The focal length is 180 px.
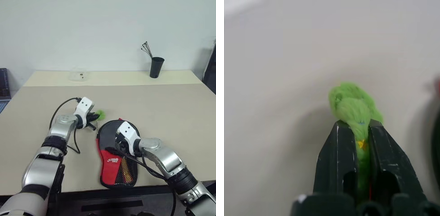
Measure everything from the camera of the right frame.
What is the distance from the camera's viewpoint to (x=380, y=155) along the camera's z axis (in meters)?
0.066

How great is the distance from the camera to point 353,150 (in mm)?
68

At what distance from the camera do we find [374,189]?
0.068 m

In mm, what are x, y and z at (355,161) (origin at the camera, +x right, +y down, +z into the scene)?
(9, 19, 64)

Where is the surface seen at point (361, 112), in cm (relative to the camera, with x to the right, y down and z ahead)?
(1.4, 0.2, 8.7)

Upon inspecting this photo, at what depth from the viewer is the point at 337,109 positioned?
9.3 cm

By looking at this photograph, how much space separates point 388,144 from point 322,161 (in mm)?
27

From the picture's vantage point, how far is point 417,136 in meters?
0.139

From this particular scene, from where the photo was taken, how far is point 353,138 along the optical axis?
2.87 inches

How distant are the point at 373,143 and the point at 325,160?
20 mm

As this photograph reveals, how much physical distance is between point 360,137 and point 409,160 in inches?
0.86

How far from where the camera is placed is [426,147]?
0.132 m

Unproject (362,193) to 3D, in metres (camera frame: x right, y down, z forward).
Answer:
(0.013, 0.035, 0.073)

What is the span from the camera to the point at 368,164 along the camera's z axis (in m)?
0.075

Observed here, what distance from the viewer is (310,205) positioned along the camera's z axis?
50mm

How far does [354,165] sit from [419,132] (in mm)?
99
